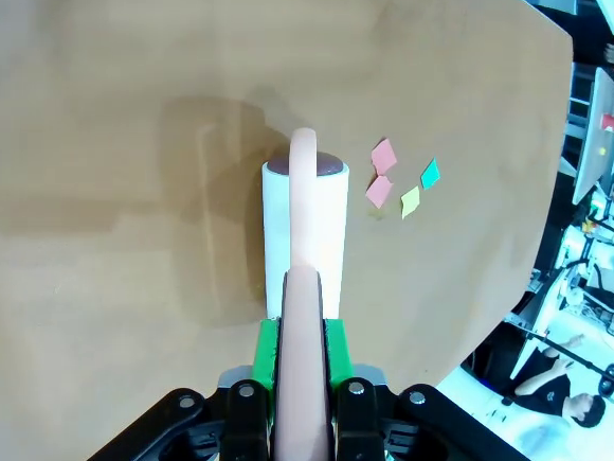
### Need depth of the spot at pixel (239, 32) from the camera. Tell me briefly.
Depth: 16.8 cm.

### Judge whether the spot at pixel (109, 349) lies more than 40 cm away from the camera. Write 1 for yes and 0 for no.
0

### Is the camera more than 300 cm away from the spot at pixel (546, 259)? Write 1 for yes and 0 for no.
0

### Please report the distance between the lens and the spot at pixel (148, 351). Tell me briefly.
About 19.9 cm from the camera.

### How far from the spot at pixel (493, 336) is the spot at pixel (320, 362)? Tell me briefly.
About 225.6 cm apart.

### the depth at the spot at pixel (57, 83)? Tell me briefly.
Estimated at 12.5 cm.

